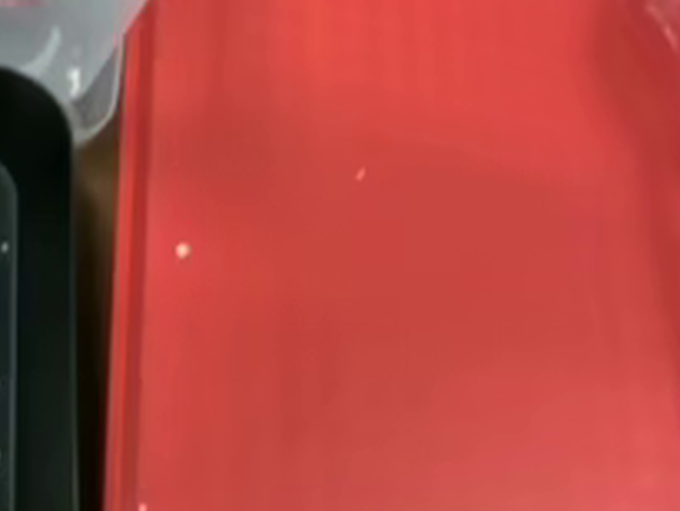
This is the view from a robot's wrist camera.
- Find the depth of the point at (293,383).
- 15.3 inches
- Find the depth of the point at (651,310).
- 19.3 inches
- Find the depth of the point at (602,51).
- 21.5 inches
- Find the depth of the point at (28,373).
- 13.3 inches
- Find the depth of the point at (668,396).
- 18.6 inches
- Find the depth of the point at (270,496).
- 14.4 inches
